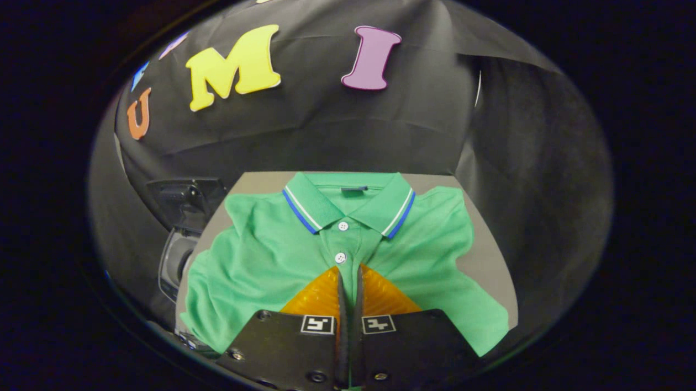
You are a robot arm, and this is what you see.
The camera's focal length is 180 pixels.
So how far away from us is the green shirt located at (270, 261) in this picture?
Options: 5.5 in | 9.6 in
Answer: 5.5 in
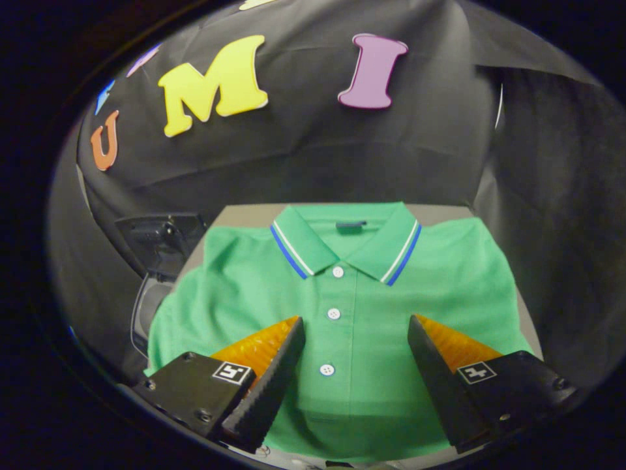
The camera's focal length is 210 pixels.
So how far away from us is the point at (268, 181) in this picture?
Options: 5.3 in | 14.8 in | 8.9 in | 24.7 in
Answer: 24.7 in
